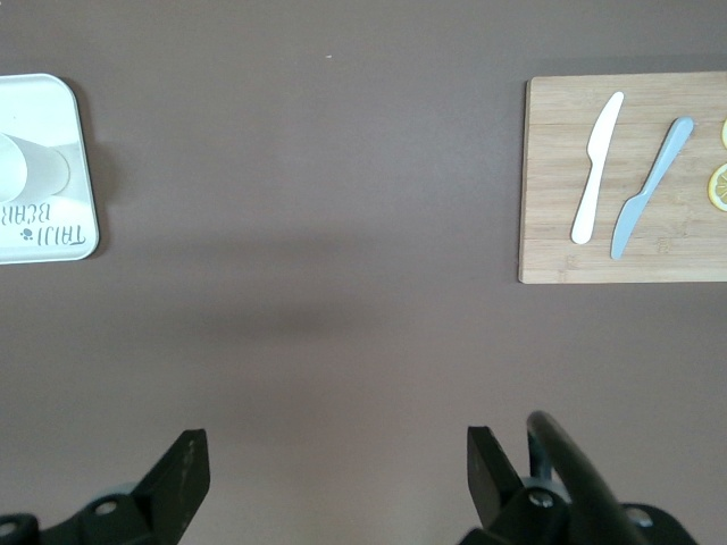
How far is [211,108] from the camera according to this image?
1.704 feet

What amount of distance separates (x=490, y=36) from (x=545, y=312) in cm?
33.5

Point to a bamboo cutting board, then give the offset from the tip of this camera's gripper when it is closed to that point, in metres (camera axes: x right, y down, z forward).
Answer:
[579,262], offset (0.267, -0.074, 0.362)

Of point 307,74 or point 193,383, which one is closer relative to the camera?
point 307,74

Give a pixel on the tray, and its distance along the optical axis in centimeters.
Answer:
(68,114), 52.1 centimeters

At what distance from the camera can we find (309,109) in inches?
20.34

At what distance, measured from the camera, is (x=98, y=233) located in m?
0.547

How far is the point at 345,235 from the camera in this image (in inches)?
21.36

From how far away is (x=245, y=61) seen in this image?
508 millimetres

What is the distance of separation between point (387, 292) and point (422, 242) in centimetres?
7.5

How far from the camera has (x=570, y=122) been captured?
1.629ft

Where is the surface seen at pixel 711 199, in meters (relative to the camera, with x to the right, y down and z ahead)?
(0.399, -0.087, 0.503)

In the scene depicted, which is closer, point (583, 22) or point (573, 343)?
point (583, 22)

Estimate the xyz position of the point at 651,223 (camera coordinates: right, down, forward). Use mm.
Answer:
(335, -60, 512)

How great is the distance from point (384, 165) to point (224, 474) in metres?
0.471

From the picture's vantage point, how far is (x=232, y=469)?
0.606 metres

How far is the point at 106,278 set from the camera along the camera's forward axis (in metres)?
0.561

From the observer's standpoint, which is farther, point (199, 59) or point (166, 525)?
point (199, 59)

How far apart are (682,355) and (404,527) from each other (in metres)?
0.436
